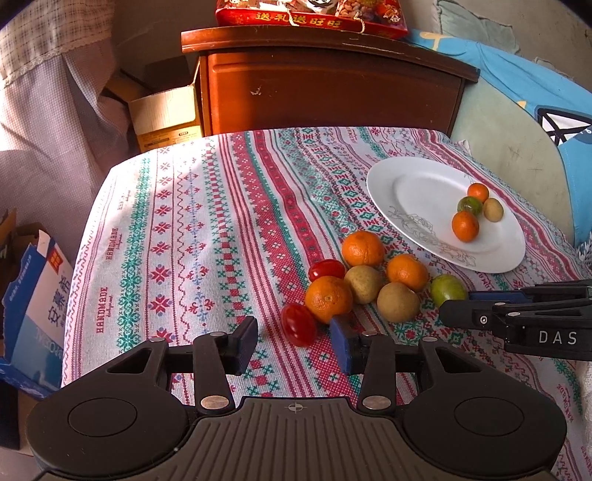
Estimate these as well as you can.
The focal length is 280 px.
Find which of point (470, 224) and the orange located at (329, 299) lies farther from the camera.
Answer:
point (470, 224)
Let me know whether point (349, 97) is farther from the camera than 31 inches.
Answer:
no
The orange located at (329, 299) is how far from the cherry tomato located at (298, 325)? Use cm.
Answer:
2.4 centimetres
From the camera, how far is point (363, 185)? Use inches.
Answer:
11.6 inches
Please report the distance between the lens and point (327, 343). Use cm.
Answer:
16.6 centimetres
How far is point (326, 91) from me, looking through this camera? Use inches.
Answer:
13.4 inches
